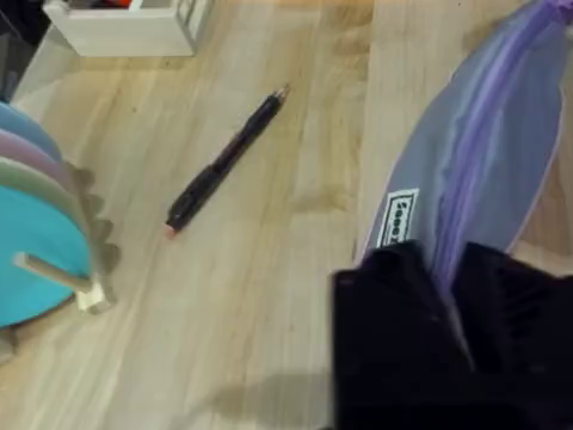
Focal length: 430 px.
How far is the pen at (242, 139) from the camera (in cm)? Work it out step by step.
Real size ~ 14.3 cm
Endpoints: (169, 226), (286, 88)
Apparent size = sqrt((286 - 169)**2 + (226 - 88)**2) = 181 px
Distance from the camera = focal length * real size / apparent size = 430 * 14.3 / 181 = 34.0 cm
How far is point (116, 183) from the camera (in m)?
0.33
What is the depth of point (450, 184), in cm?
18.8
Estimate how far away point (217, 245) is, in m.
0.30
